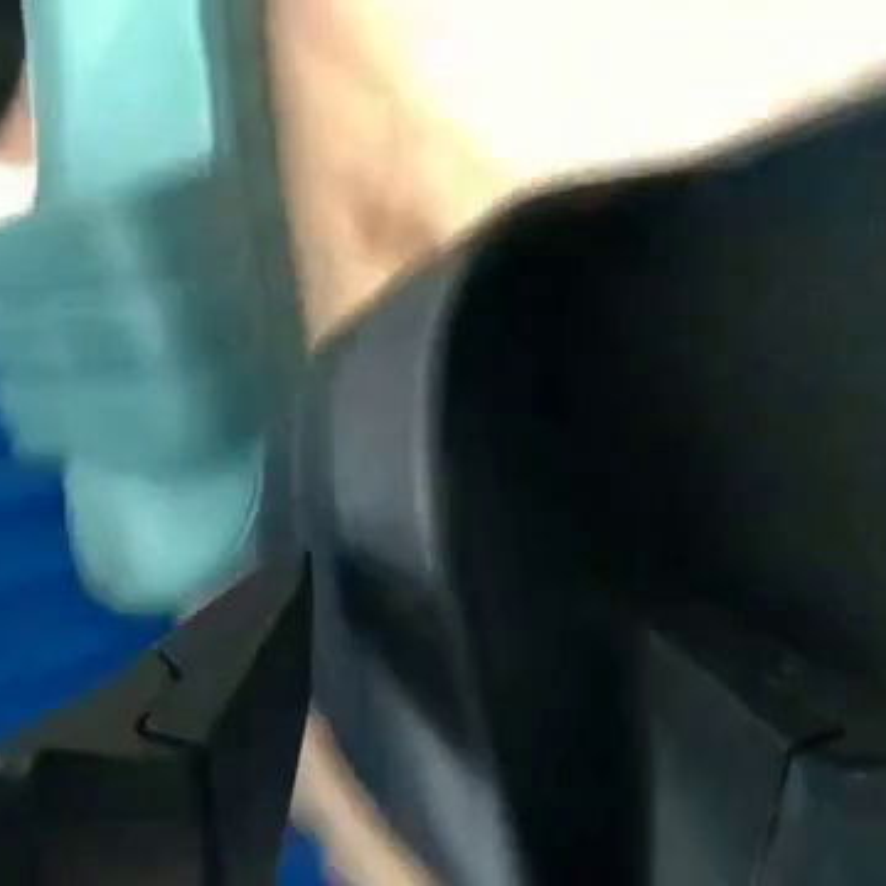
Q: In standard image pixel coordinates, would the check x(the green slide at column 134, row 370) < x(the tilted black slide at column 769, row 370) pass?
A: Yes
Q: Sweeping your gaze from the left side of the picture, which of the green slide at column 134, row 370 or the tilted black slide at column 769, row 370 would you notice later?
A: The tilted black slide
